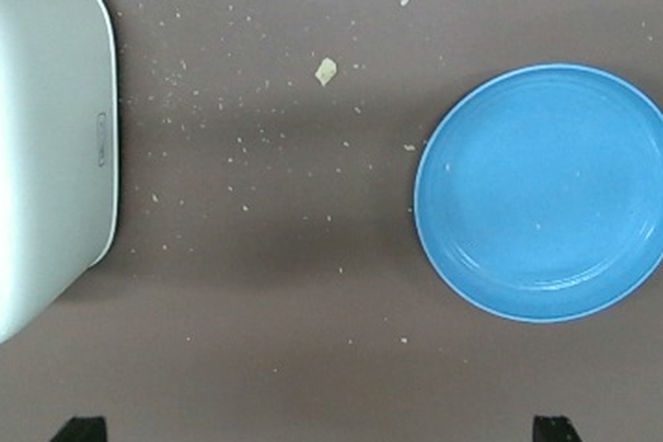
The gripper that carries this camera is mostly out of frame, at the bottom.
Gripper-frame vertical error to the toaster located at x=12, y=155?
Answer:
It's 4.5 cm up in the gripper's frame.
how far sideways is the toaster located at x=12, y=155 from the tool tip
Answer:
From here, 18.4 cm left.
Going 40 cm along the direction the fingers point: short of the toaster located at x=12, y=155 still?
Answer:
Nope.
